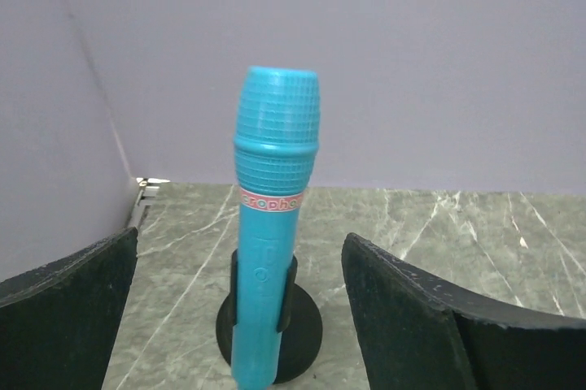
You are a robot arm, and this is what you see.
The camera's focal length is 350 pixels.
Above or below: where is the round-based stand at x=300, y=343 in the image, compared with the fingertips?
The round-based stand at x=300, y=343 appears below the fingertips in the image.
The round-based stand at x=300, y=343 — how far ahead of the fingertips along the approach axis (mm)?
About 31 mm along the axis.
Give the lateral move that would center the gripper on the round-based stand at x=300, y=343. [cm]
5.5 cm right, roughly.
